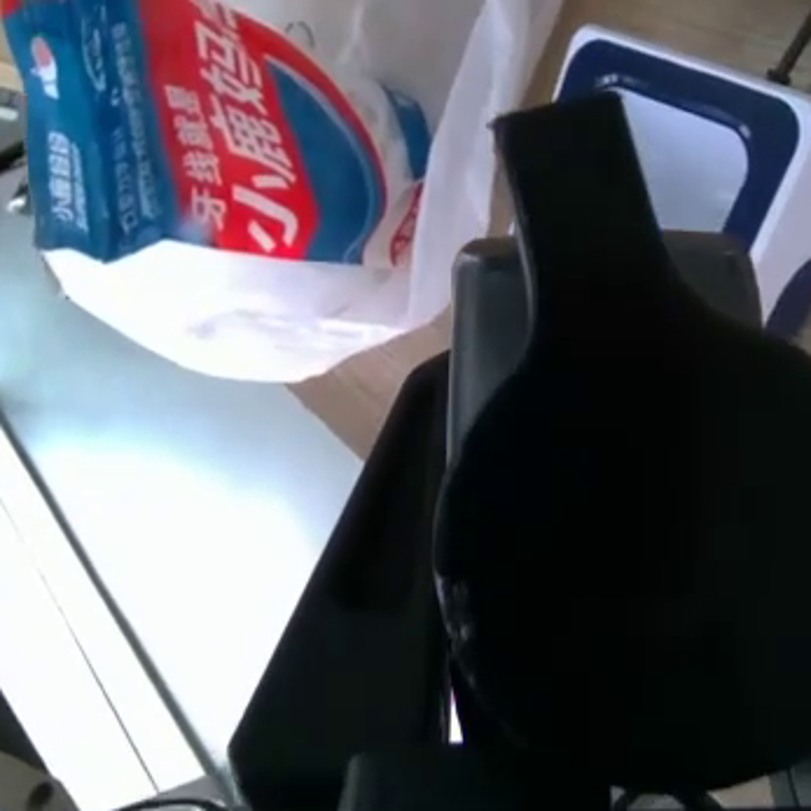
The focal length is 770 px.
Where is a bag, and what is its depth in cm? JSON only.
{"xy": [267, 279], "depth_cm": 34.1}
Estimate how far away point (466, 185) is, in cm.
29.4
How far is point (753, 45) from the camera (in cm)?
27.8
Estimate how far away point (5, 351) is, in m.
2.632
